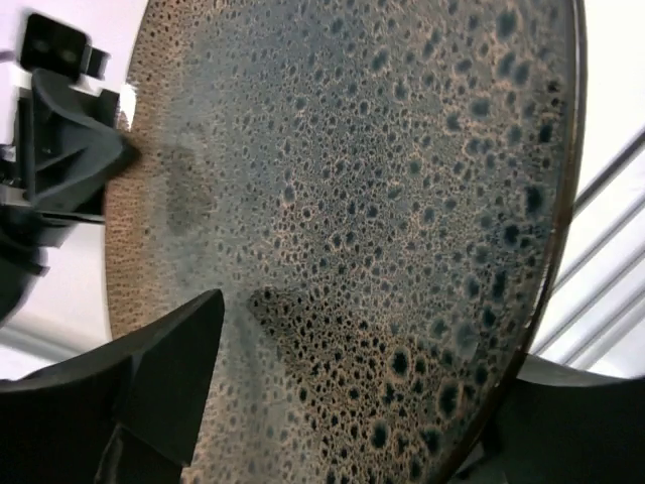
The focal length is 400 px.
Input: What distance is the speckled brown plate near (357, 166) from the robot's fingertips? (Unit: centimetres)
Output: 5 cm
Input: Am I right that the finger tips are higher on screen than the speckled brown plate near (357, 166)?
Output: no
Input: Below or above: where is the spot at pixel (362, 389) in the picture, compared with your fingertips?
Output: below
